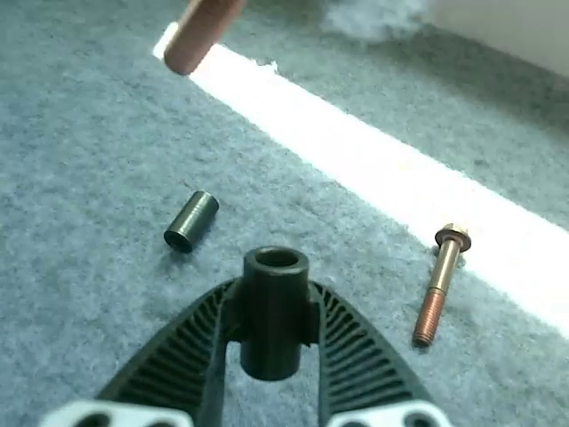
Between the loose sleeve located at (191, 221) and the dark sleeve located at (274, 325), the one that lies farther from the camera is the loose sleeve.
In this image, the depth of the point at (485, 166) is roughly 29.0 cm.
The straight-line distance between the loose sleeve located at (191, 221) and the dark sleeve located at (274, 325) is 12.5 cm.
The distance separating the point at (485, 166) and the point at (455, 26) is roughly 21.1 cm.
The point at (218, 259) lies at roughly 22.6 cm from the camera.
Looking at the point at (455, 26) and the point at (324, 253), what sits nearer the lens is the point at (324, 253).
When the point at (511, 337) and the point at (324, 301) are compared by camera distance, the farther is the point at (511, 337).
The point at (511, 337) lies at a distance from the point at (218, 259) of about 15.9 cm.
